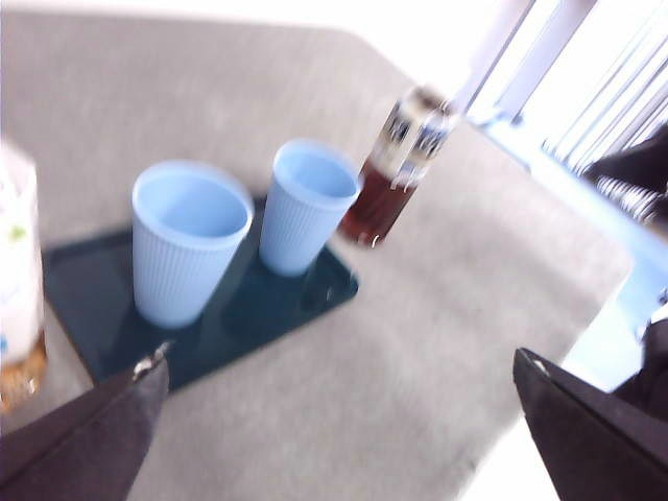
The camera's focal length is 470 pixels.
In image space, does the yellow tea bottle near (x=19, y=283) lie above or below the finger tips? above
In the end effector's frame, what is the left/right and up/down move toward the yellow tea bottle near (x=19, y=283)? 17.9 cm left, 3.7 cm down
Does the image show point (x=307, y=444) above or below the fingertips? below
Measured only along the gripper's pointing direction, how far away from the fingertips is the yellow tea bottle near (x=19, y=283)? 13.4 cm
